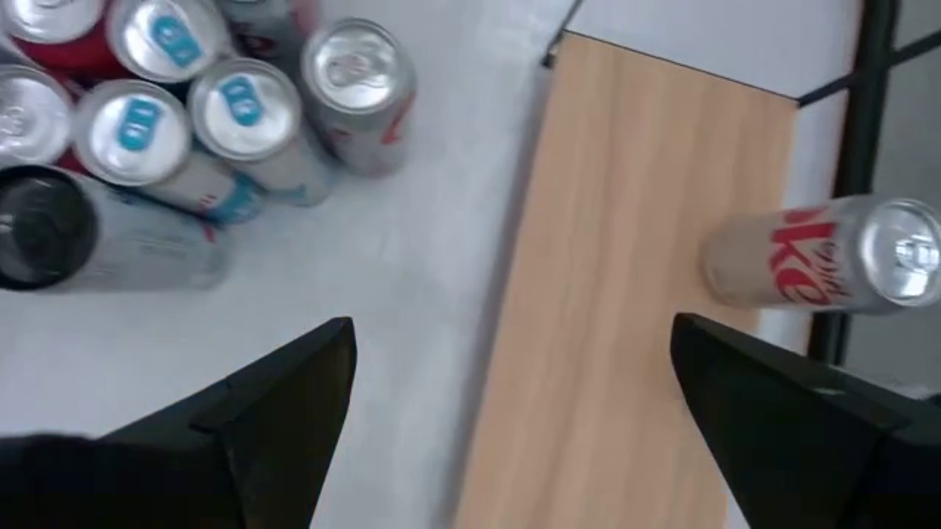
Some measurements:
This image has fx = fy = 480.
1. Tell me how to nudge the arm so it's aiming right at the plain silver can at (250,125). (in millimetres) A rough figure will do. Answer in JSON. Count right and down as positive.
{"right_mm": -120, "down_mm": -37}
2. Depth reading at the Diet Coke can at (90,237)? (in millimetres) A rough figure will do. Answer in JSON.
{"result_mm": 210}
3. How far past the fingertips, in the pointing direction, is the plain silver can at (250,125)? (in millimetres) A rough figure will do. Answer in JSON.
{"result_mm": 152}
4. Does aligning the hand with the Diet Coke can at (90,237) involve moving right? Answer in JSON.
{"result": false}
